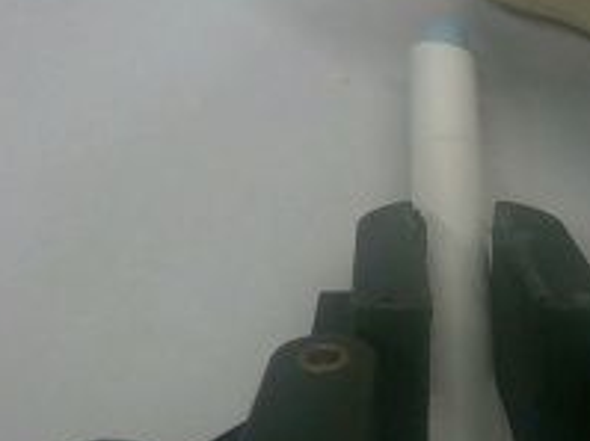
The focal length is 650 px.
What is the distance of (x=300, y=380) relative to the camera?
6.8cm

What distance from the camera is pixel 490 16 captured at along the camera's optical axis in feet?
0.474

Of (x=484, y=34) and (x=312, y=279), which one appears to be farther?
(x=484, y=34)

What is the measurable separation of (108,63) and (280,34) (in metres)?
0.039

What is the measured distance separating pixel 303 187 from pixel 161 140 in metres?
0.034

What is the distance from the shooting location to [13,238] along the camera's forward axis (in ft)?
0.456

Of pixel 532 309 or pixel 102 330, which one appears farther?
pixel 102 330

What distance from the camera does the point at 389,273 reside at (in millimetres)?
83

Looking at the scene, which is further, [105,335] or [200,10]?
[200,10]

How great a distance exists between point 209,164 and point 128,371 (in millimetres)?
45

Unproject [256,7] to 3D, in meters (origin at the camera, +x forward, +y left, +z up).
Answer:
(0.159, 0.008, 0.050)

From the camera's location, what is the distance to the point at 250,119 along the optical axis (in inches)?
5.63

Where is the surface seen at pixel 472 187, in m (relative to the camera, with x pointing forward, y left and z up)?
(0.104, -0.029, 0.005)

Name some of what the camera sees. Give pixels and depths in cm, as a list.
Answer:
- smooth white cylindrical pen [452, 161]: 10.6 cm

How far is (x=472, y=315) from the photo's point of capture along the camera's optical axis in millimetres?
92

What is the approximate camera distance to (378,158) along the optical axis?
132 mm

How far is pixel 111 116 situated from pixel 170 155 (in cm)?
1.8

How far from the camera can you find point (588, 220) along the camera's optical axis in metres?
0.116
